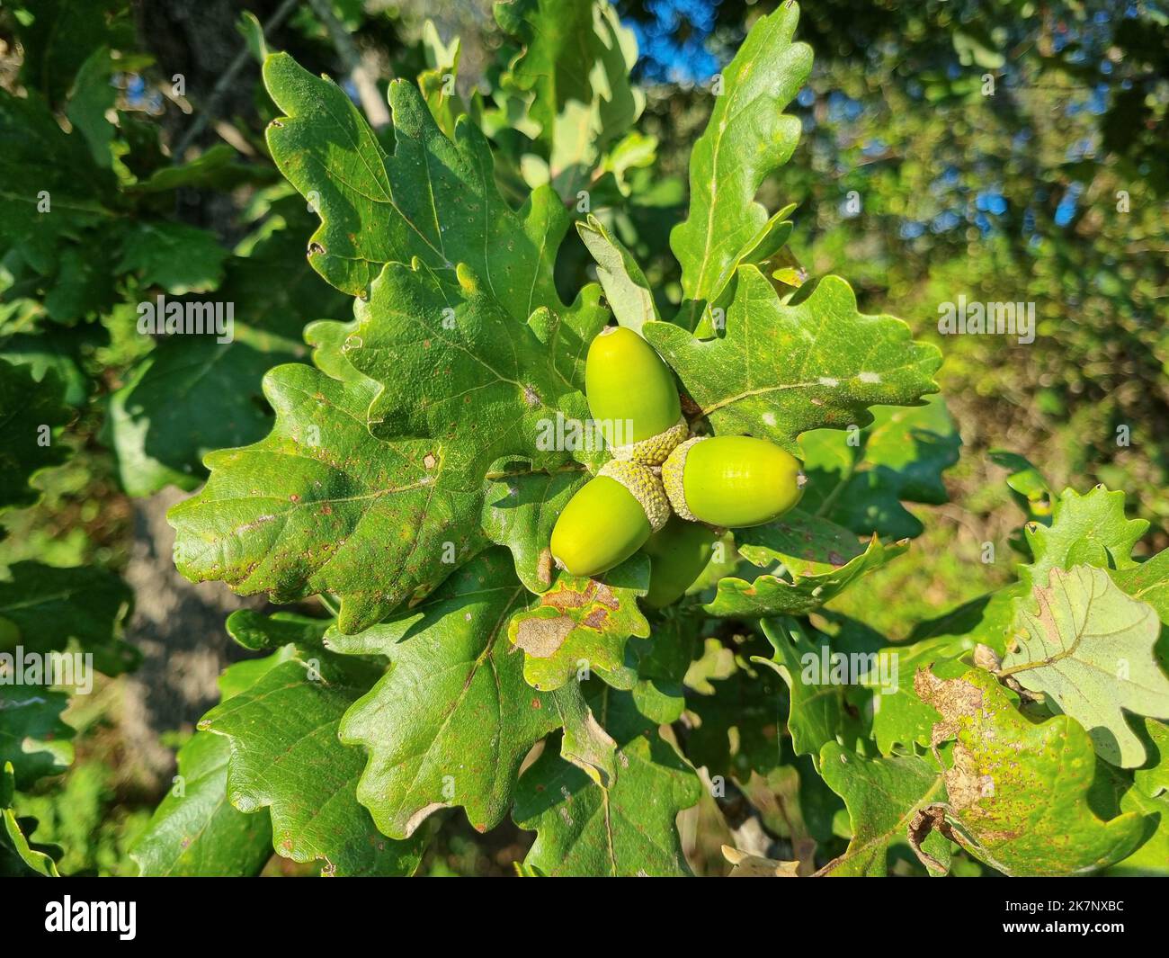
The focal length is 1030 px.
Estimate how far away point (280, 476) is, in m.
0.19
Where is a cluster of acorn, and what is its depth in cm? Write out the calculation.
Position in the image: (662, 476)
Edge pixels: (611, 326), (697, 577)
Size in the image = sqrt((697 - 611)^2 + (577 - 326)^2) = 265 px
True size ≈ 5.0 cm
Distance from the camera = focal length * true size / size in the image = 1030 * 5.0 / 265 = 19.4 cm
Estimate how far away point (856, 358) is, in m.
0.19
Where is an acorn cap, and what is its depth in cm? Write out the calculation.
Position in the image: (676, 478)
Edge pixels: (677, 513), (681, 443)
Size in the image = sqrt((681 - 677)^2 + (513 - 443)^2) = 70 px
True size ≈ 1.4 cm
Distance from the camera = focal length * true size / size in the image = 1030 * 1.4 / 70 = 20.6 cm
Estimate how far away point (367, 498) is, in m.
0.20
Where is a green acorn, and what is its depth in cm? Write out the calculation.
Position in the image: (632, 397)
Edge pixels: (606, 327), (659, 464)
Size in the image = sqrt((659 - 606)^2 + (464 - 327)^2) = 147 px
True size ≈ 2.8 cm
Distance from the camera = focal length * true size / size in the image = 1030 * 2.8 / 147 = 19.6 cm
